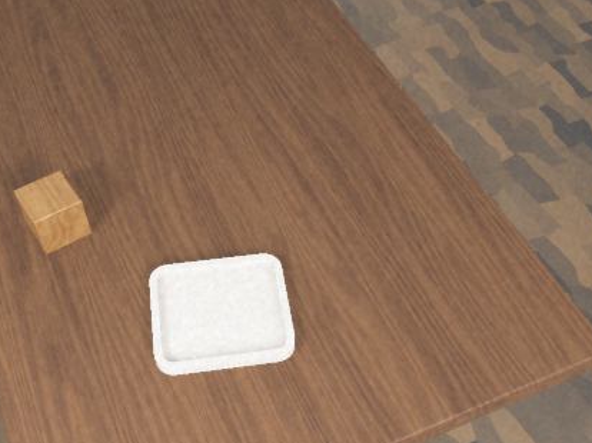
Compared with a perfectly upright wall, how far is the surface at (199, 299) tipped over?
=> ~90 degrees
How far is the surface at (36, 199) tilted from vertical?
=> ~90 degrees
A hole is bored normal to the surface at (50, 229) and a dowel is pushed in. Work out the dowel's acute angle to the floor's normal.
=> ~90 degrees
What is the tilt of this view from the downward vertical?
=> ~40 degrees
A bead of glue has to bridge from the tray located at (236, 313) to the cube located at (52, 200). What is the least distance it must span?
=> ~3.4 in
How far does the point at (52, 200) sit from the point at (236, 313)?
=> ~8.0 in
